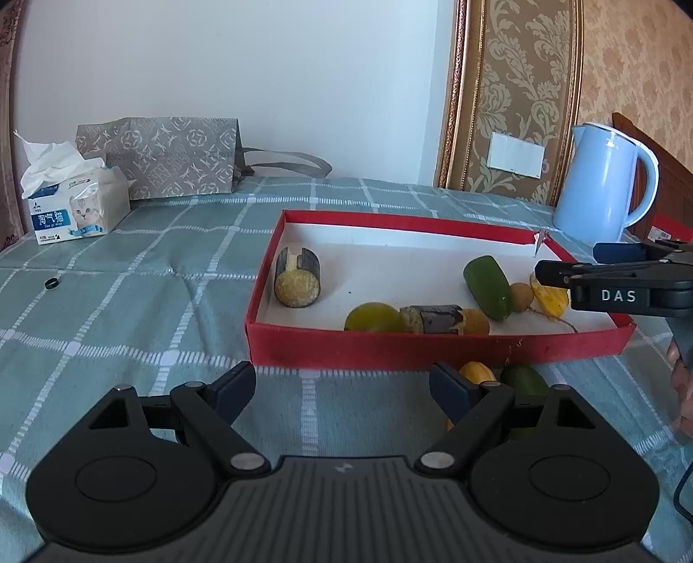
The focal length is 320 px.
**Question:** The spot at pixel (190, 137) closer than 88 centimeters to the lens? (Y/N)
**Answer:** Y

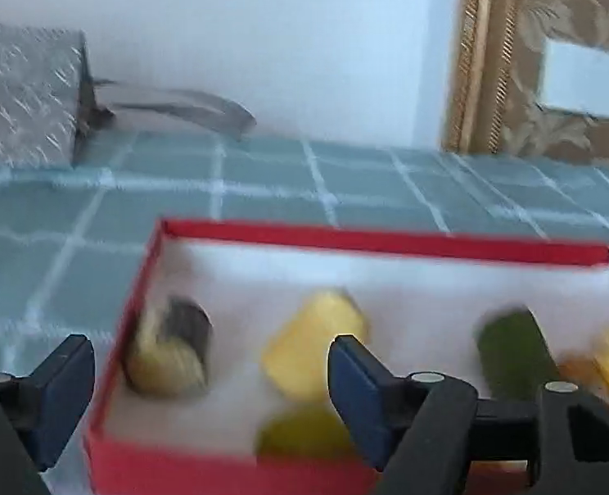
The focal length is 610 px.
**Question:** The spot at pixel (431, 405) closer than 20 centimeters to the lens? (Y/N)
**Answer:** Y

